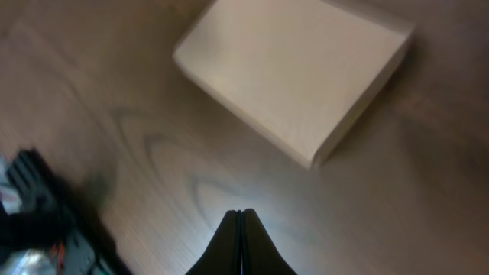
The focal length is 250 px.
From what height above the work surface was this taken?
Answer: 31.8 centimetres.
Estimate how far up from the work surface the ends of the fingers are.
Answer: 22.4 centimetres.
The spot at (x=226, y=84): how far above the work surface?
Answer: 10.6 centimetres.
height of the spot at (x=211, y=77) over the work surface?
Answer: 10.6 centimetres.
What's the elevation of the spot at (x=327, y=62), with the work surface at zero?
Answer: 10.3 centimetres.
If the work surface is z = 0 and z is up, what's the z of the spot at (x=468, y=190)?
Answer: 0.0 centimetres.
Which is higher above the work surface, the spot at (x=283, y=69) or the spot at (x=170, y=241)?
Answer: The spot at (x=283, y=69).
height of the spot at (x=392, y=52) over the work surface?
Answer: 10.1 centimetres.
